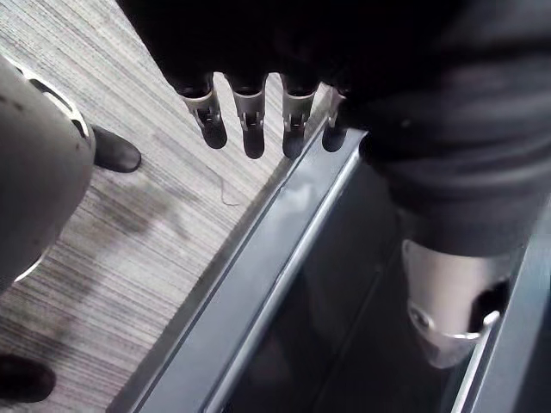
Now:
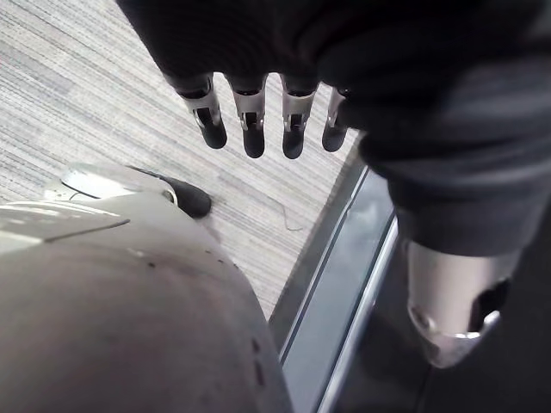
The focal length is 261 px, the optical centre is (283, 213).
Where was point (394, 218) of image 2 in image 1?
[324, 201]
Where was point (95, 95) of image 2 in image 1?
[25, 22]
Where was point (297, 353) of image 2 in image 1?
[207, 321]
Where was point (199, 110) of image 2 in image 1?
on the gripper
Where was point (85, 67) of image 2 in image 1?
out of view
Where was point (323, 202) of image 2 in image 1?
[263, 182]
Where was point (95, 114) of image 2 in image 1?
[20, 42]
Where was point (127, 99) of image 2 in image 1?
[60, 32]
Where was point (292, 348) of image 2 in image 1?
[202, 316]
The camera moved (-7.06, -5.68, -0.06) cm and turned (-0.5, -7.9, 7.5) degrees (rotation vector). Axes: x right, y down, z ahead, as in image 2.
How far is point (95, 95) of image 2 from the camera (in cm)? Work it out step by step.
Match in image 1: (25, 22)
Lens distortion: too large to triangulate
Estimated depth ≈ 53.5 cm
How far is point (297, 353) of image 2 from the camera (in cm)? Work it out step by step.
Match in image 1: (207, 321)
Lens distortion: small
With the camera's turn undone = (207, 321) rotated by (0.5, 7.9, -7.5) degrees = (259, 322)
Parallax in x = 259 - 297 = -38 px
Pixels from centre = 259 - 283 = -24 px
Depth = (focal length * move right - pixels from centre * move ahead) / parallax = (261 * (-7.06) - (-24) * (-0.06)) / (-38) = (-1842.66 - 1.44) / (-38) = -1844.1 / (-38) = 48.5 cm
